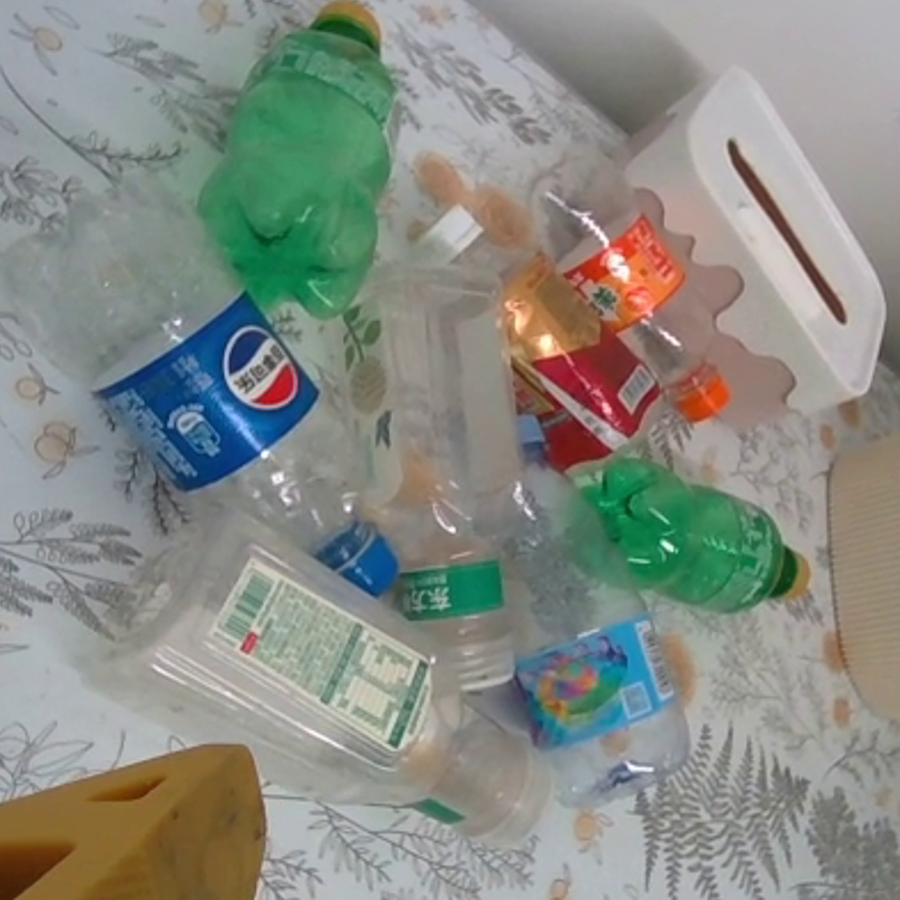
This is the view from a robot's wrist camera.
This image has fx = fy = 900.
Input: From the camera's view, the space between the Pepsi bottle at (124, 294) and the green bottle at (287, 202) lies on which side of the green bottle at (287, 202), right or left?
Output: left
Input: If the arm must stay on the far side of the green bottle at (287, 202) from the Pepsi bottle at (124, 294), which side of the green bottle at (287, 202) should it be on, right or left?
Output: right
